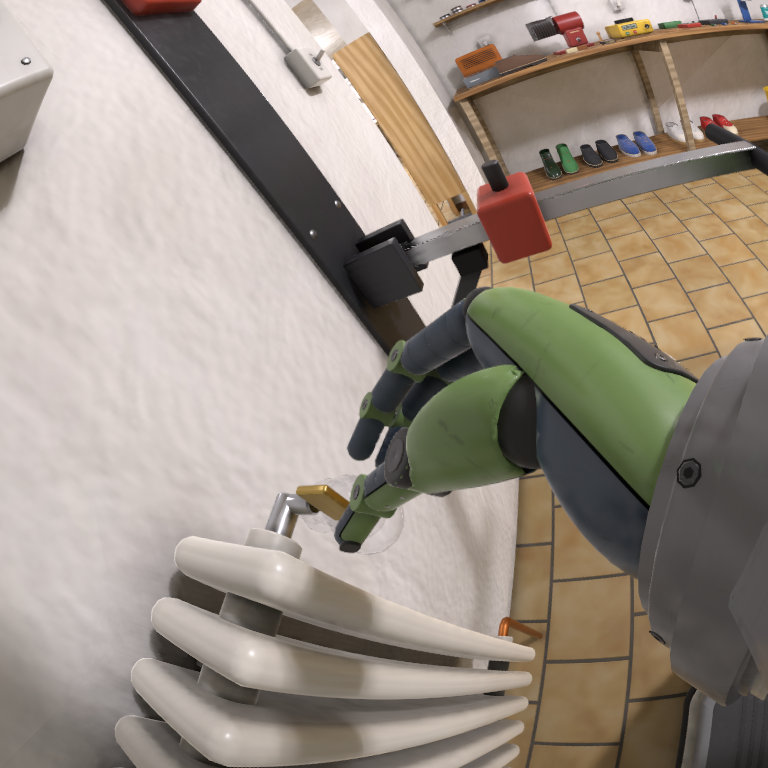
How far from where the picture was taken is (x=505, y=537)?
2.868 ft

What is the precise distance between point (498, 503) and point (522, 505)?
198mm

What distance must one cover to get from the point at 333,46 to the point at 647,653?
627.7 cm

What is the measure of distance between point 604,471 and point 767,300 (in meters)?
1.595

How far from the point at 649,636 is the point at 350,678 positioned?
0.857m

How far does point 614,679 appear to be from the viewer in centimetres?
56.2

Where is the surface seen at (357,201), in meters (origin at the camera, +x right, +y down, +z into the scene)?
(-0.044, -0.305, 0.586)

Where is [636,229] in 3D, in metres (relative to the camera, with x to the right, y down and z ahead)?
(1.238, -0.758, 1.474)

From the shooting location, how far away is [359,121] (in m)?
0.675

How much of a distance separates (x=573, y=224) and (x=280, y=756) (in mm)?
2248

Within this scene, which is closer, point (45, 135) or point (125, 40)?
point (45, 135)

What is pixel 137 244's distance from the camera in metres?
0.254

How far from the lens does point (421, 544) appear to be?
52.9 cm

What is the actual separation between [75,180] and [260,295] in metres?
0.217

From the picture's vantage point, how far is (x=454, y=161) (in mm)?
1889

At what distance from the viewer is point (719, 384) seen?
0.129 feet

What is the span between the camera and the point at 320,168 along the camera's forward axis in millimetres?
511

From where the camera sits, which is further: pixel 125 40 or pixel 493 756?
pixel 493 756

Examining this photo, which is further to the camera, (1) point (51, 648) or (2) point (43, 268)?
(2) point (43, 268)

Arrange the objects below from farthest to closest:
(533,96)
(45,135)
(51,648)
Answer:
(533,96) → (45,135) → (51,648)

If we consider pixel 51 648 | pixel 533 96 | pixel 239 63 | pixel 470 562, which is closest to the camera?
pixel 51 648

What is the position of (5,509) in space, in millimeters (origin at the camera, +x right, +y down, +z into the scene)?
(-227, 75, 138)

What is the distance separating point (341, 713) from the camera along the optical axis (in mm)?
189
